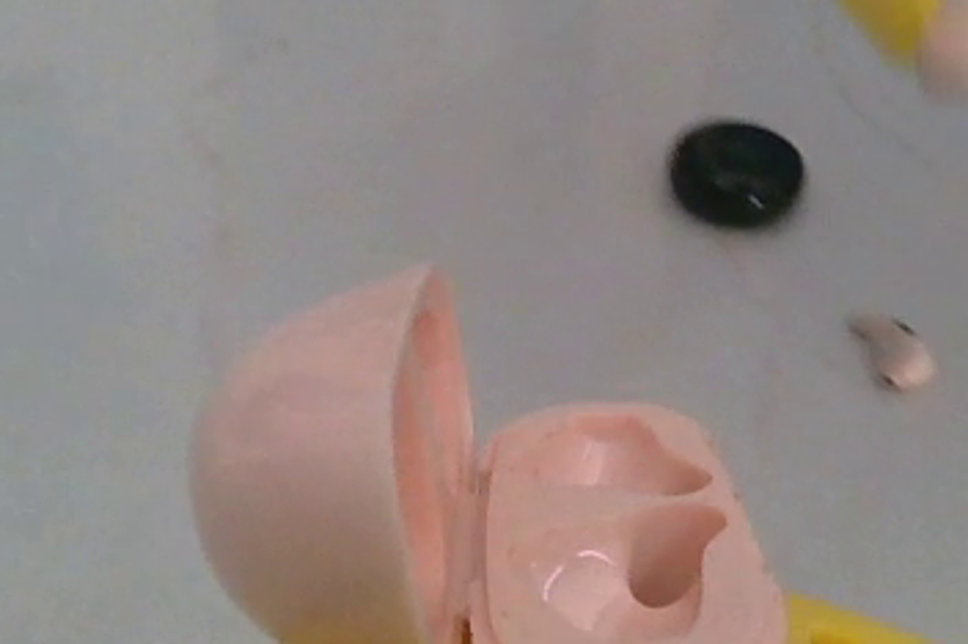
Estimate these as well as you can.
The black round case near 732,174 is the target; the vertical direction the pale pink charging case near 611,626 needs to travel in the image is up.
Judged by distance to the camera, the black round case near 732,174 versus the pale pink charging case near 611,626 is farther.
